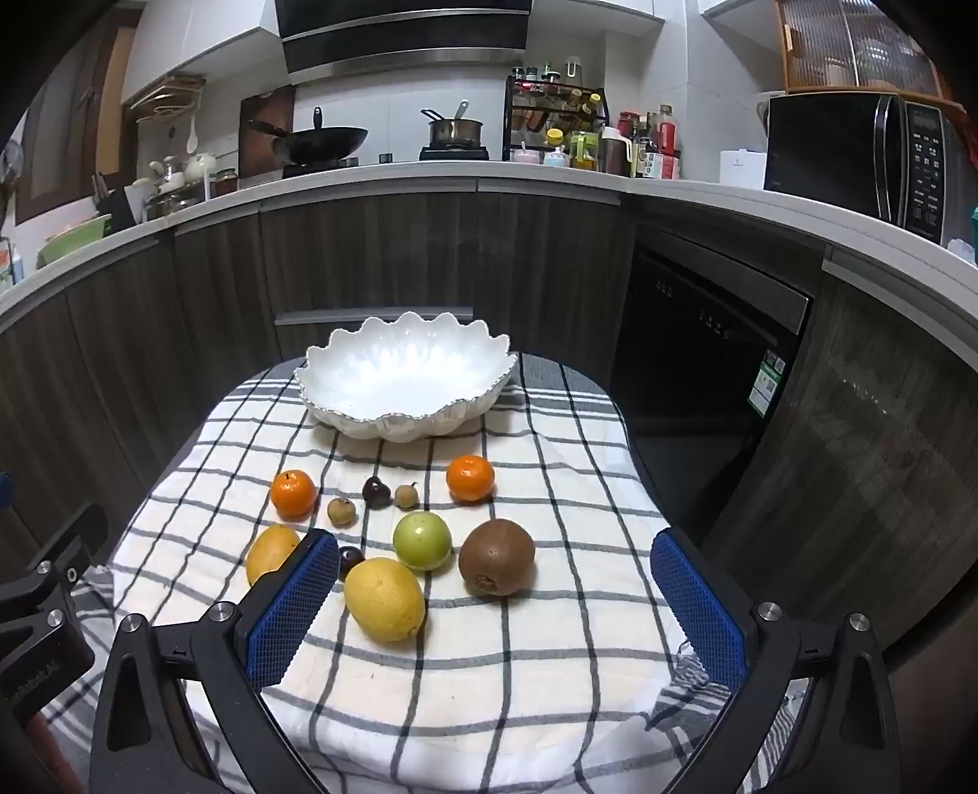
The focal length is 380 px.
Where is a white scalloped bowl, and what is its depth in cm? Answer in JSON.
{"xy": [405, 378], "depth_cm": 55.2}
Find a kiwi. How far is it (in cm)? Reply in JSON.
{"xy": [497, 556], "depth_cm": 25.8}
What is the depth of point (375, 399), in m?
0.510
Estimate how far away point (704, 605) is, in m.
0.070
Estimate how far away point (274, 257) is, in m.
0.843
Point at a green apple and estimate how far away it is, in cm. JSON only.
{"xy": [422, 541], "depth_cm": 27.6}
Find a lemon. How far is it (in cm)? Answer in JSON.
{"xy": [384, 599], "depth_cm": 21.9}
